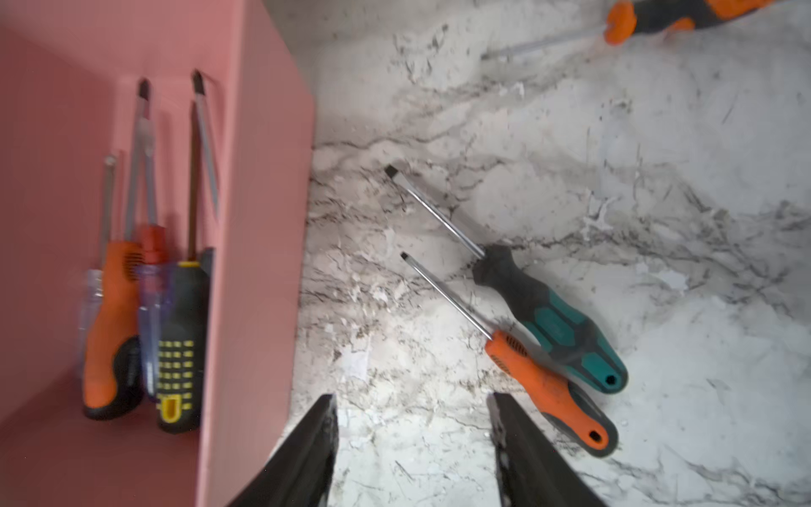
To be in line with the teal-and-black screwdriver at (548, 316), the fingertips should slide 7.5cm right.
I need to move sideways to line up with the orange-and-black screwdriver at (548, 388), and the move is 7.8cm right.
The camera is separated from the orange-and-black screwdriver at (548, 388) by 15.8cm.
Projected onto the approach axis, the distance from the fingertips to the teal-and-black screwdriver at (548, 316) comes to 6.1cm.
